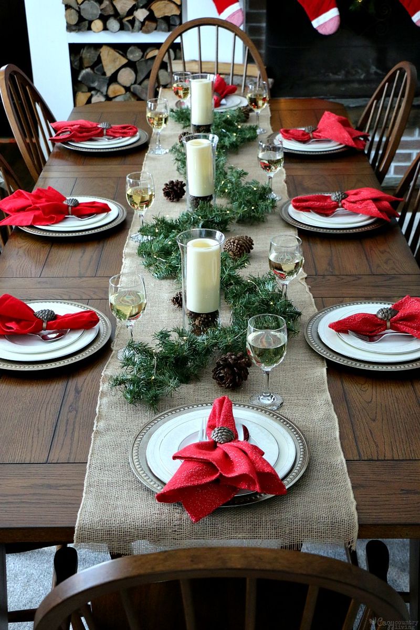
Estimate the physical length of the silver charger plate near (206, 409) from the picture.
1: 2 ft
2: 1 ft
2
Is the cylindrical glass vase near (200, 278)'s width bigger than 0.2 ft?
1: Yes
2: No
1
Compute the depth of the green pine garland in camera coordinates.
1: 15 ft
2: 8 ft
2
